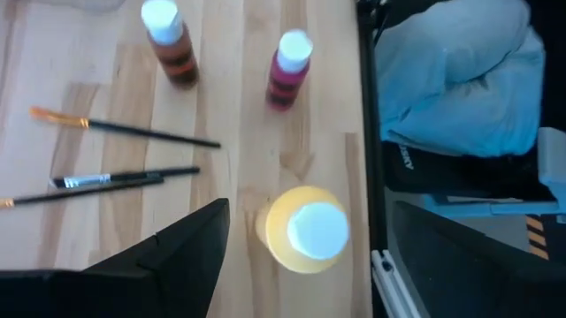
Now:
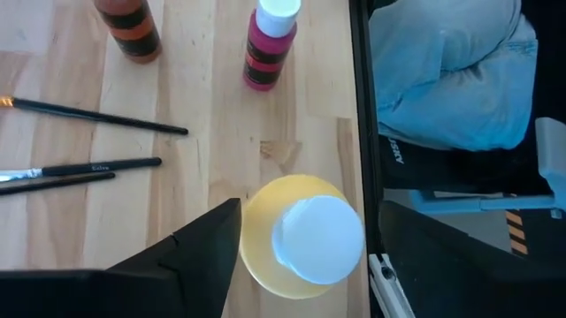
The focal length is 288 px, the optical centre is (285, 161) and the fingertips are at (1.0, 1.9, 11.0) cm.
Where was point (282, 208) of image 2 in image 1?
[294, 210]
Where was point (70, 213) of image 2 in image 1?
[130, 209]
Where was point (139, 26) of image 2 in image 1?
[185, 64]
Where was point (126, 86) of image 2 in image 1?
[172, 108]
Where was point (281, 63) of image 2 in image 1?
[297, 90]
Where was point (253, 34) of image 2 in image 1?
[274, 71]
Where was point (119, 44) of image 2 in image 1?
[167, 75]
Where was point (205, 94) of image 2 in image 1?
[235, 114]
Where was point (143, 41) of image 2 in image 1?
[187, 73]
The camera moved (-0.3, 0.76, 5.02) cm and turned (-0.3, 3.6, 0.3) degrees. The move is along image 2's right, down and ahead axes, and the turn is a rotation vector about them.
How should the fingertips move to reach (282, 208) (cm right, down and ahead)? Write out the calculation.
Match in image 1: (294, 210)
Lens distortion: small
With the camera's turn undone = (294, 210) rotated by (0.3, -3.6, -0.3) degrees = (276, 208)
Shift in x = 276 − 282 = -6 px, too small to triangulate
Depth ≈ 10.8 cm
Right of the camera = (x − centre x) × depth / focal length = (282 − 285) × 10.8 / 288 = -0.1 cm
Down from the camera = (y − centre y) × depth / focal length = (208 − 161) × 10.8 / 288 = 1.8 cm
Offset = (right, down, depth) − fingertips = (-0.1, 1.8, 10.8) − (1.0, 1.9, 11.0) = (-1.1, -0.1, -0.2) cm
Between the fingers? yes
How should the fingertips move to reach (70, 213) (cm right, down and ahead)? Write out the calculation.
Match in image 1: (130, 209)
Lens distortion: small
With the camera's turn undone = (130, 209) rotated by (0.3, -3.6, -0.3) degrees = (106, 210)
Shift in x = 106 − 70 = 36 px
Pixels from centre = 106 − 285 = -179 px
Depth = (focal length × move right − pixels from centre × move ahead) / shift = (288 × (-0.3) − (-179) × 5.02) / 36 = (-86.4 − (-898.58)) / 36 = 812.18 / 36 = 22.6 cm
Right of the camera ≈ -17.2 cm
Down from the camera ≈ 4.1 cm
Offset = (right, down, depth) − fingertips = (-17.2, 4.1, 22.6) − (1.0, 1.9, 11.0) = (-18.2, 2.2, 11.6) cm
Between the fingers? no
